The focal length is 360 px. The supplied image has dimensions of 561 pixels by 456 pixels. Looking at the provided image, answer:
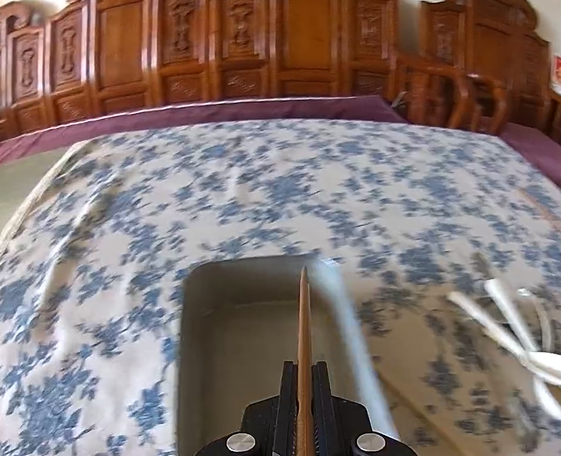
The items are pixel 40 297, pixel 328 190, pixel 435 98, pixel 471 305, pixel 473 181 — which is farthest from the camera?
pixel 435 98

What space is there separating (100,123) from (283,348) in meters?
1.214

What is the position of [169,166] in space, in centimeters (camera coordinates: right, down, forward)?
(-17.9, -10.2, 55.3)

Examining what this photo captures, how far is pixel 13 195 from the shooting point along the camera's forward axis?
0.518 metres

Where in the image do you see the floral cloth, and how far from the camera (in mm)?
(104, 267), 359 mm

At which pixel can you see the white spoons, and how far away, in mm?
(538,354), 233 mm

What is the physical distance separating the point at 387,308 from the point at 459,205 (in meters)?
0.249

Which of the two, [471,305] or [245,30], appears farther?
[245,30]

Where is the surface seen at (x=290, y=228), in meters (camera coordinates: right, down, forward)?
(0.012, 0.000, 0.413)

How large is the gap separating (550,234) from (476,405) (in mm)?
354

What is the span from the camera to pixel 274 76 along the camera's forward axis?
1.270 m

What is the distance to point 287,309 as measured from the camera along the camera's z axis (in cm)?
30.8

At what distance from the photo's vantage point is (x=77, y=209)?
0.459 metres

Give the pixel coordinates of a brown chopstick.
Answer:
[305, 354]

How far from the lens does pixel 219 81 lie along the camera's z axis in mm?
1264

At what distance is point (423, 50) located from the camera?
1.254m

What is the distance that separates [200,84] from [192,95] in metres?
0.052

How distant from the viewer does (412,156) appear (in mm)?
602

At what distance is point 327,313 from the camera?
30.1 cm

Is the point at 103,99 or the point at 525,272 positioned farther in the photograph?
the point at 103,99
